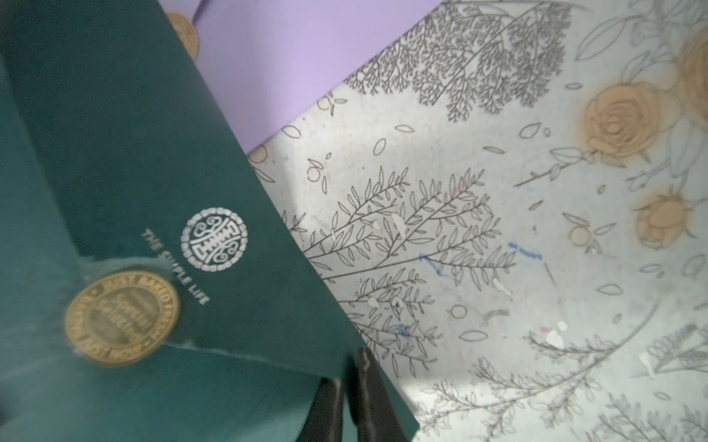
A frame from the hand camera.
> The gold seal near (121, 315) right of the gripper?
no
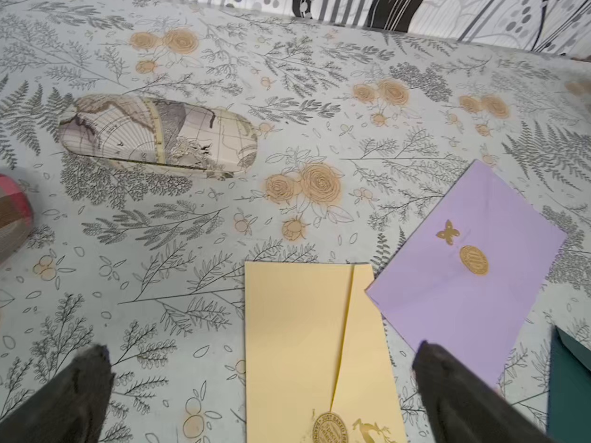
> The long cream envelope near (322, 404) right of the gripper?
yes
